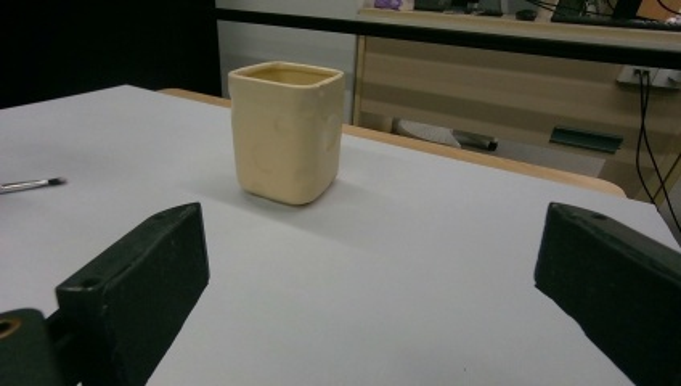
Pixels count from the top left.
Depth estimate for the cup, please. Answer in inches. -> About 10.3 inches.
Measure the straight-line distance from the brush at (24,185) to the cup at (286,94). Answer in inches. -> About 10.4 inches.
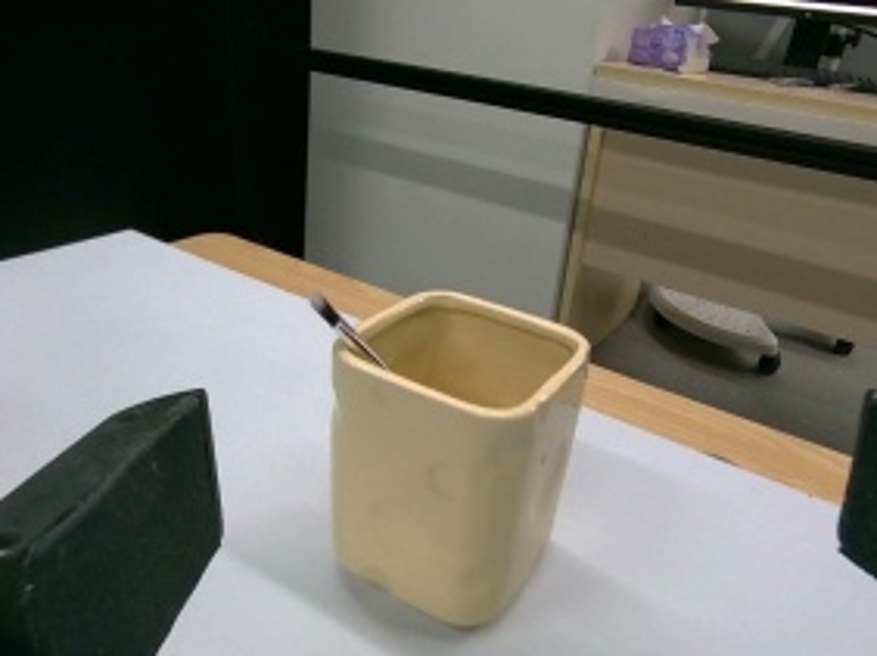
Depth estimate for the cup, please. Answer in inches. -> About 8.8 inches.
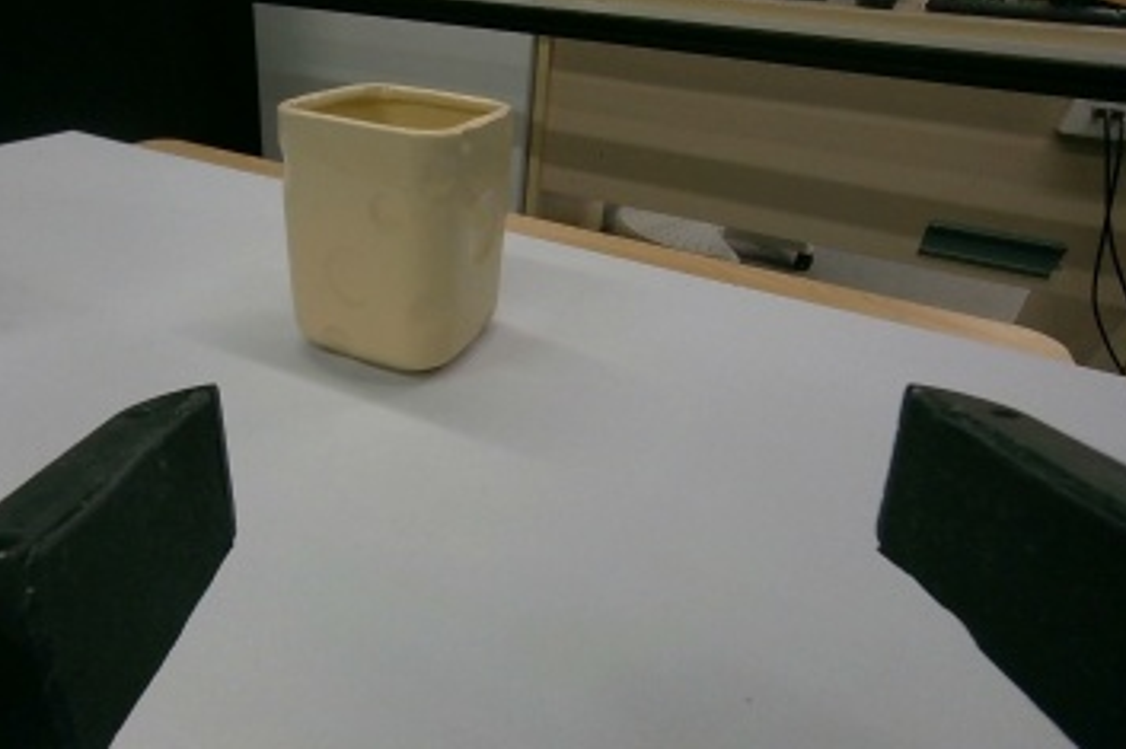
Depth estimate for the cup, please. Answer in inches. -> About 10.1 inches.
